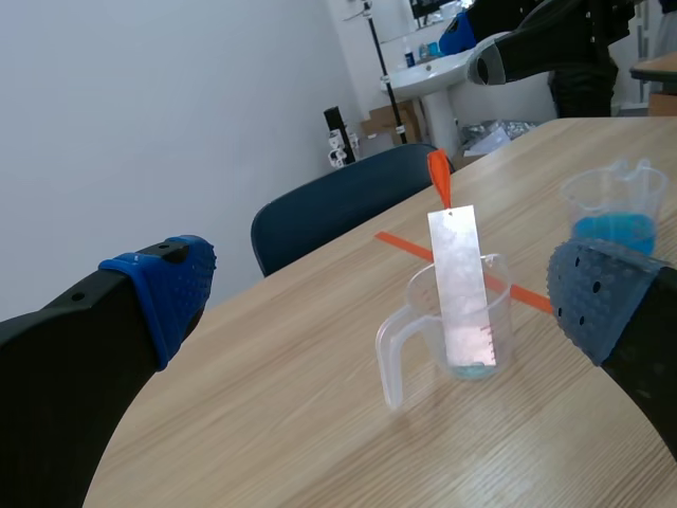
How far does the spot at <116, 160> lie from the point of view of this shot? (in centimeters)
Close to 127.1 centimeters.
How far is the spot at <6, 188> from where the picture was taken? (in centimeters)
About 108.4 centimeters from the camera.
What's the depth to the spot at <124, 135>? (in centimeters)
It's 128.6 centimeters away.
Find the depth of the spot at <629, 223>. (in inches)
The camera is 16.1 inches from the spot at <629, 223>.
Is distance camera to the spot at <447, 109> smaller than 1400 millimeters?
no
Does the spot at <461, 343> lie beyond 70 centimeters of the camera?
no
